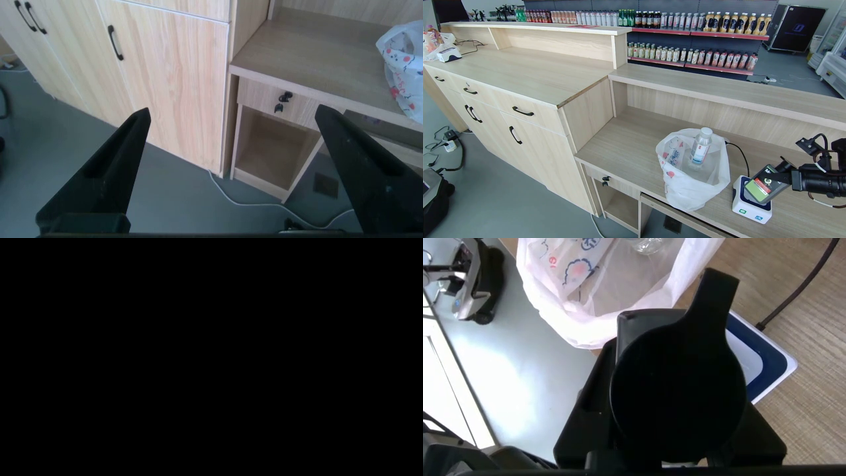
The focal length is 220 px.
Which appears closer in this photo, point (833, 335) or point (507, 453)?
point (833, 335)

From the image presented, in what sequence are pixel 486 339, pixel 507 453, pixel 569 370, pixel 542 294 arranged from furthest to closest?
pixel 486 339 > pixel 569 370 > pixel 507 453 > pixel 542 294

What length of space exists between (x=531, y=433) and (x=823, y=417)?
1759 millimetres

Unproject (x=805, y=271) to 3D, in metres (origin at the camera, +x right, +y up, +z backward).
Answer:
(0.164, 0.082, -0.206)

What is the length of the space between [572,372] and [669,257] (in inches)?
46.33

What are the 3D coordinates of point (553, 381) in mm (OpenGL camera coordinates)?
(-548, -167, -1463)

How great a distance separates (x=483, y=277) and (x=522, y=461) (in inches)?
64.76

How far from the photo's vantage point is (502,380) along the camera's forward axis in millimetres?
1793

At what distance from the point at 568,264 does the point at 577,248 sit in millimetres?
29

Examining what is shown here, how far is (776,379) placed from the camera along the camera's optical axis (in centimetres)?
16.9

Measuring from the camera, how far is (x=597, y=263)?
358 millimetres

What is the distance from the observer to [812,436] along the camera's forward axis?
7.80 inches

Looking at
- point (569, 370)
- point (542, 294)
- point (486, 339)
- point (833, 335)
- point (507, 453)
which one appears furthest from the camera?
point (486, 339)

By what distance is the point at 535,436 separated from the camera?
1.571 metres

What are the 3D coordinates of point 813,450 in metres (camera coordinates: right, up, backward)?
(0.165, -0.086, -0.198)

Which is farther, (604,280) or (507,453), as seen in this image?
(507,453)

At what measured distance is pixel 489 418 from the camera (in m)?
1.902

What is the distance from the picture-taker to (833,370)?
0.630 feet

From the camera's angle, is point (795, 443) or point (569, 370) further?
point (569, 370)

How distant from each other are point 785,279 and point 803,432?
0.488 ft

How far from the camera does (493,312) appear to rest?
1.876 m

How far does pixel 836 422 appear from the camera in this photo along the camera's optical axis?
0.190m

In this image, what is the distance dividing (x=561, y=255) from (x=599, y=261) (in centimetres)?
6.0
